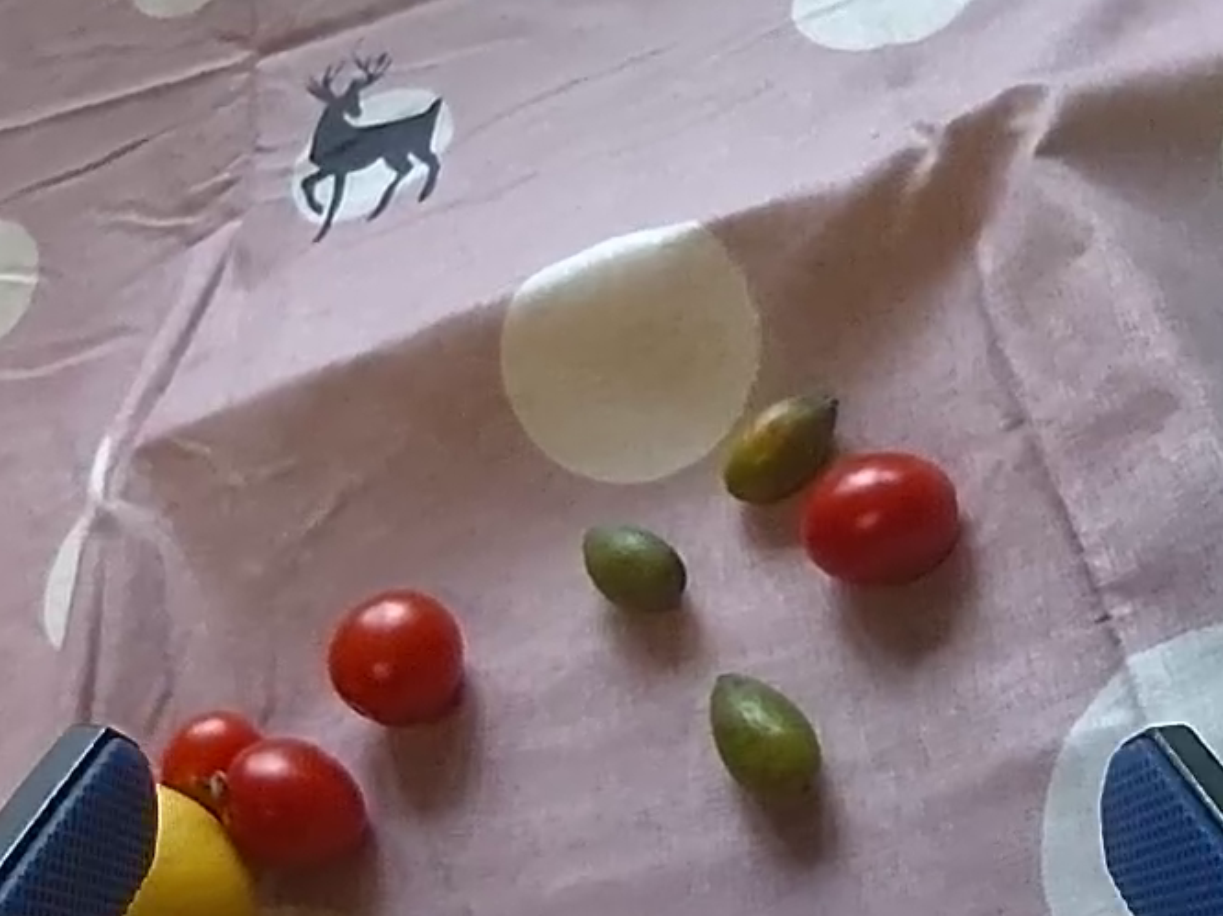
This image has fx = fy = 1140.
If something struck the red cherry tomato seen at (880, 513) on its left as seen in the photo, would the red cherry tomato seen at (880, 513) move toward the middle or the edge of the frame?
The edge.
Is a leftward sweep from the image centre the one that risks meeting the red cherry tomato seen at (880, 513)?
No.
